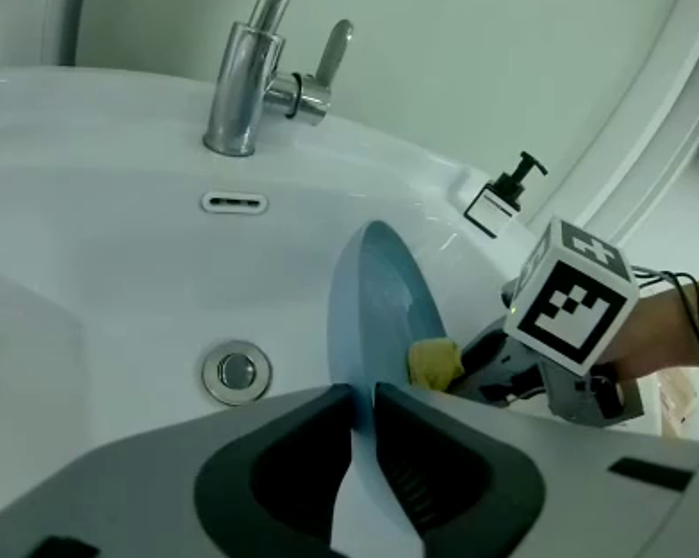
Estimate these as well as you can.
does the drain near column 238, row 369 exceed 30 centimetres in distance from the camera
[A] Yes
[B] No
B
Between the surface at column 571, row 61 and the surface at column 525, row 375, what's closest to the camera?
[A] the surface at column 525, row 375
[B] the surface at column 571, row 61
A
farther from camera: the surface at column 273, row 189 or the surface at column 350, row 211?
[A] the surface at column 350, row 211
[B] the surface at column 273, row 189
A
